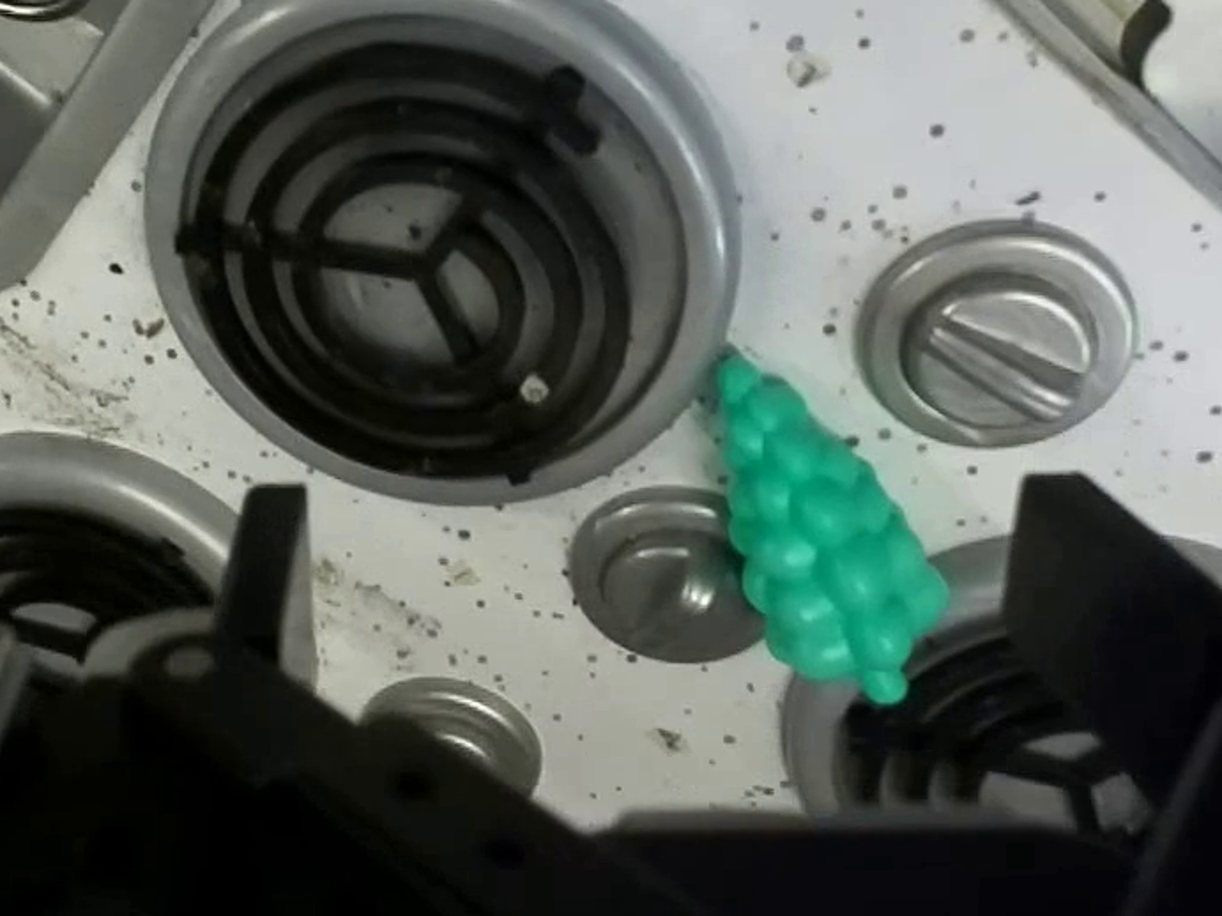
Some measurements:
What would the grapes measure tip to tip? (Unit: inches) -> 3 inches
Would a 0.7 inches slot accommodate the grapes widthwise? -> No
